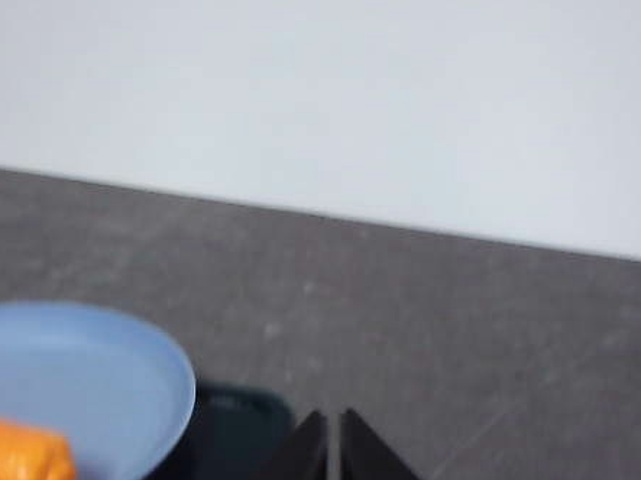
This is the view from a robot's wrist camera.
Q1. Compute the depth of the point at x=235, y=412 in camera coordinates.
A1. 38.7 cm

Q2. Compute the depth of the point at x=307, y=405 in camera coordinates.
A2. 40.4 cm

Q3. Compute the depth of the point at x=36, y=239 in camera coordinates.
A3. 59.9 cm

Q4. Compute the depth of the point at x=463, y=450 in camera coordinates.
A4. 38.0 cm

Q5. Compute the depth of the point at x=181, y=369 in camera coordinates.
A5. 37.8 cm

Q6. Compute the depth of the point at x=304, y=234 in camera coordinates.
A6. 69.3 cm

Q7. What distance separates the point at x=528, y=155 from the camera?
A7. 67.3 cm

